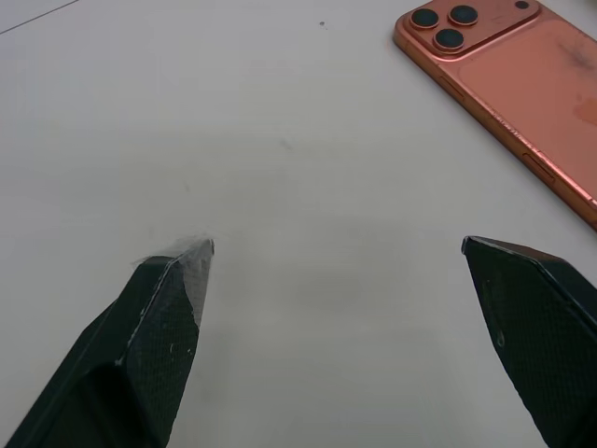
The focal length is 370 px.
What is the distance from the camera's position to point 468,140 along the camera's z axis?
17.2 centimetres

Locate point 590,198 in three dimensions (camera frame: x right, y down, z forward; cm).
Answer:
(11.6, -1.1, 14.4)

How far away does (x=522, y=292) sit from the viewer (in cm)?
7.4

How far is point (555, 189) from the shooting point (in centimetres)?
15.3

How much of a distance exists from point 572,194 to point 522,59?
81mm

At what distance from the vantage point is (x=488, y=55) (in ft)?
0.61

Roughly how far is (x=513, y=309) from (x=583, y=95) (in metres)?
0.15

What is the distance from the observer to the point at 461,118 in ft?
0.59

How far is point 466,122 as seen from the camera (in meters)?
0.18

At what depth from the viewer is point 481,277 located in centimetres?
9.3

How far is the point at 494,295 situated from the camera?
0.281 ft

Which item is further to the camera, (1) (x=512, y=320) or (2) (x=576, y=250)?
(2) (x=576, y=250)

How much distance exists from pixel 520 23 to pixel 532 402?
7.80 inches

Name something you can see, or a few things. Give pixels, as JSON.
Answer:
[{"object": "phone", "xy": [508, 83]}]

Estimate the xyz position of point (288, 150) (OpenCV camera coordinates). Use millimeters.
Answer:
(-4, -34, 168)

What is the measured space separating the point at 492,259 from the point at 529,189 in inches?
3.70

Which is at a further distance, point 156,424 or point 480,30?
point 480,30

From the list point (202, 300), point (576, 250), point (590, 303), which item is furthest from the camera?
point (576, 250)
